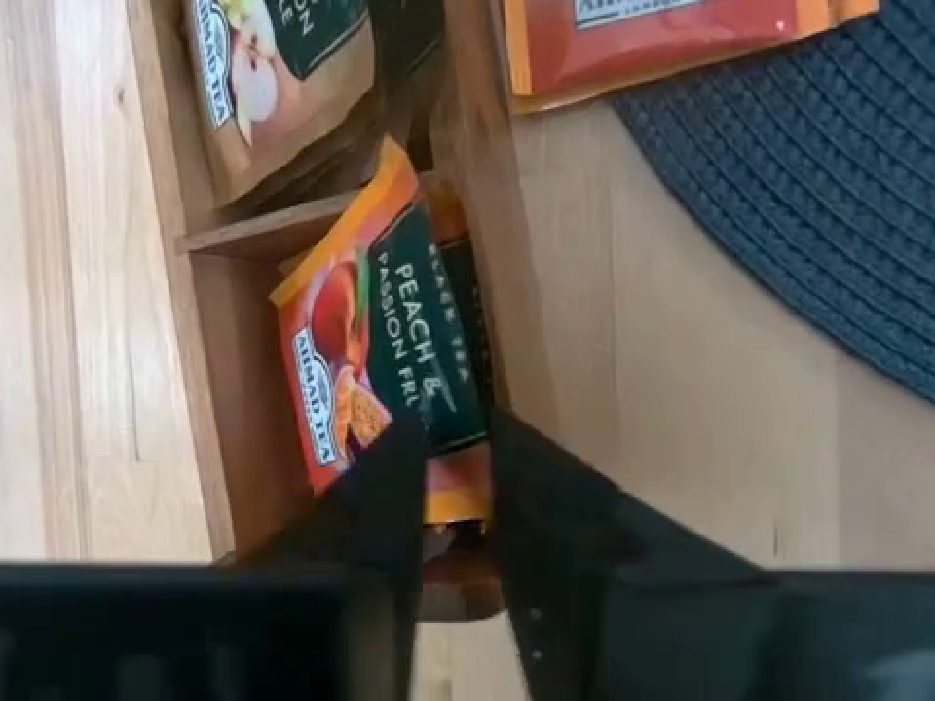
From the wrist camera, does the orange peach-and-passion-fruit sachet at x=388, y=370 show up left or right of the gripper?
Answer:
left
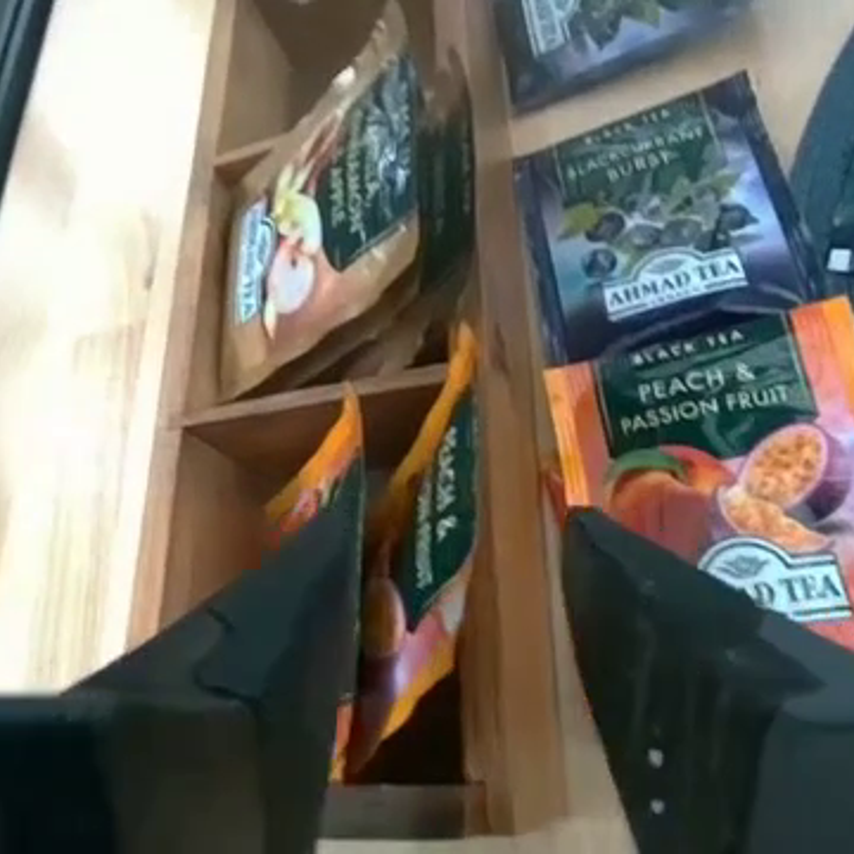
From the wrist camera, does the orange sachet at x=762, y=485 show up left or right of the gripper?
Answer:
right
